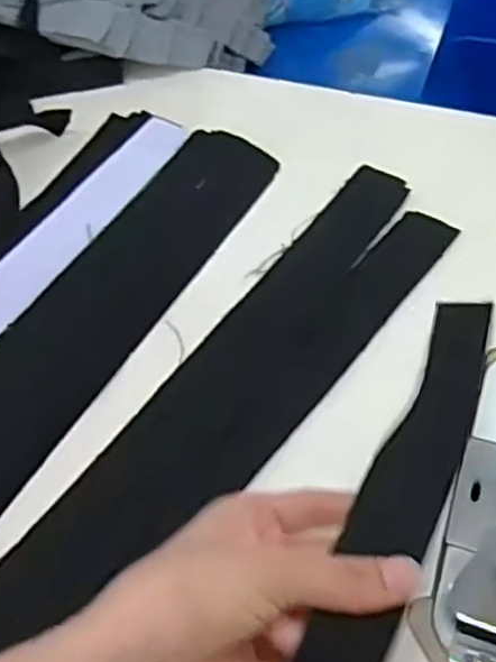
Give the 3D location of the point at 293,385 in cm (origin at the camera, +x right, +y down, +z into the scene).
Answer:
(2.7, 3.1, 44.3)

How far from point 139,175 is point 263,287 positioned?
143 millimetres

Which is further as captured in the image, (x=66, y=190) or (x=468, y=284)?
(x=66, y=190)

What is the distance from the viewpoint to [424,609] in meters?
0.364

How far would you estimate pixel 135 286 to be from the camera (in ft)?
1.643

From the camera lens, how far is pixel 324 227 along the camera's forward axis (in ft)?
1.706

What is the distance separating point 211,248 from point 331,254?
8.3cm

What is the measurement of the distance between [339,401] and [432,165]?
0.215 metres

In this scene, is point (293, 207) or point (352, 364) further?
point (293, 207)

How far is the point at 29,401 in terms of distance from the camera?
45.3 cm

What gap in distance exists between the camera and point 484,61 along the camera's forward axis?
40.62 inches

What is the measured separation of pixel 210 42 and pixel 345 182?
21.1 cm

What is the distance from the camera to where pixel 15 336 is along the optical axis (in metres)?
0.483

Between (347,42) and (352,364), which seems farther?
(347,42)

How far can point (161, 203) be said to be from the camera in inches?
21.47

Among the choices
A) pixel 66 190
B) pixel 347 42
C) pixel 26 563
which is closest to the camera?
pixel 26 563

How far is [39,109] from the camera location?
625mm

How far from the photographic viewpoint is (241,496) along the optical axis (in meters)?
0.337

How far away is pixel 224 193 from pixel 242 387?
0.165 meters

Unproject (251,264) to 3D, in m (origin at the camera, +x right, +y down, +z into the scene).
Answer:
(0.003, -0.045, 0.505)

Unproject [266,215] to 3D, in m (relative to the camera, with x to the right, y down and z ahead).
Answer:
(0.014, -0.082, 0.533)

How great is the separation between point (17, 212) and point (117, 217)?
0.070 m

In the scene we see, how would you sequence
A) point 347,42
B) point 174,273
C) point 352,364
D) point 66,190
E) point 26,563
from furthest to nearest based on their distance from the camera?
point 347,42 > point 66,190 > point 174,273 > point 352,364 > point 26,563
